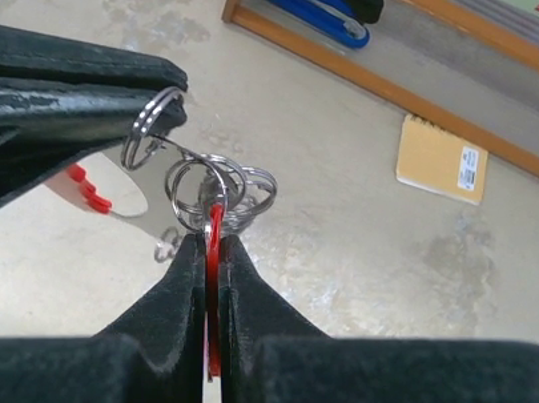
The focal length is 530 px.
Which side of the blue stapler, right or left in the camera view, faces away from the yellow notepad?
=> left
A speaker who always confuses left and right asks for 'the right one' of the blue stapler and the yellow notepad in this picture. Which do they actually want, the blue stapler or the yellow notepad?
=> the blue stapler
